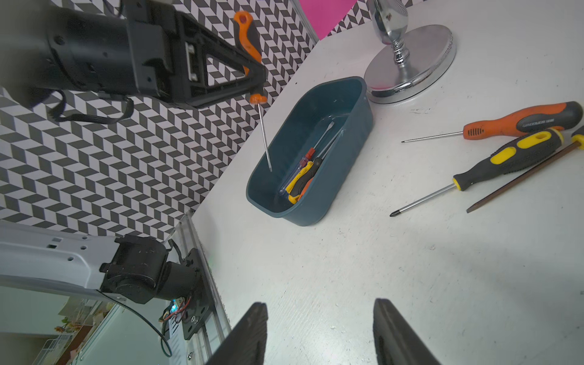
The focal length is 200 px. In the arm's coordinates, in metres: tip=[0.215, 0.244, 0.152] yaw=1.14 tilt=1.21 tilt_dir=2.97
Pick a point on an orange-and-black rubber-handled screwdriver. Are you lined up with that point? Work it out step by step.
Orange-and-black rubber-handled screwdriver: at (246, 31)
Where the gripper would land, going straight down: (392, 335)
Error right in the image ≈ -0.030 m
Error up in the image ≈ 0.222 m
Image right, in the arm's axes = (cos(yaw), sin(yaw)) = (cos(1.14), sin(1.14)) = (0.418, 0.909)
Image up, in the arm's axes = (-sin(yaw), cos(yaw)) = (-0.909, 0.418)
Move = error right · image right + error up · image up = -0.030 · (0.418, 0.909) + 0.222 · (-0.909, 0.418) = (-0.214, 0.066) m
New position = tip + move = (0.215, 0.244) + (-0.214, 0.066) = (0.001, 0.310) m
Length of the move = √((-0.214)² + 0.066²) = 0.224 m
Lined up (within 0.02 m)? 0.224 ≥ 0.02, so no
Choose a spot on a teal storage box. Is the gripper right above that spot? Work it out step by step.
Teal storage box: at (335, 102)
Where the gripper would land, going straight down: (392, 335)
Error right in the image ≈ -0.010 m
Error up in the image ≈ 0.335 m
Image right, in the arm's axes = (cos(yaw), sin(yaw)) = (cos(1.14), sin(1.14)) = (0.418, 0.909)
Image up, in the arm's axes = (-sin(yaw), cos(yaw)) = (-0.909, 0.418)
Move = error right · image right + error up · image up = -0.010 · (0.418, 0.909) + 0.335 · (-0.909, 0.418) = (-0.309, 0.131) m
New position = tip + move = (0.215, 0.244) + (-0.309, 0.131) = (-0.094, 0.375) m
Length of the move = √((-0.309)² + 0.131²) = 0.336 m
Lined up (within 0.02 m)? 0.336 ≥ 0.02, so no
